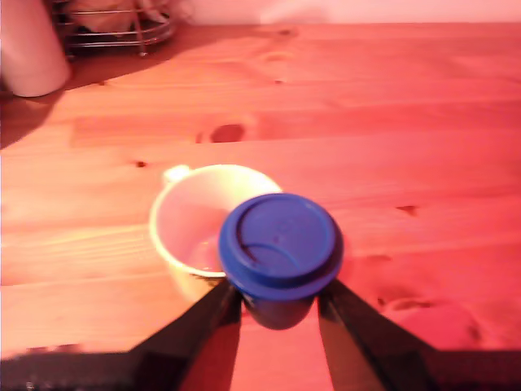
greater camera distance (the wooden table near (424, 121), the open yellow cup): the wooden table
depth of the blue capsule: 3.7 inches
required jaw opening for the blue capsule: 1.2 inches
